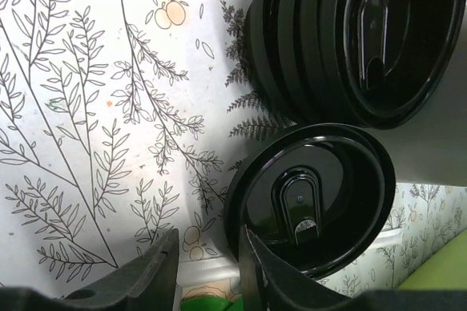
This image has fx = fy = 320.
[request] Which way to the lid seen at 312,192 from the tool tip, left or right?
A) left
B) right
[reply] B)
[request] Is the lid seen at 312,192 still farther away than 10 millimeters along the line the tool tip is pointing?
A) Yes
B) No
[reply] A)
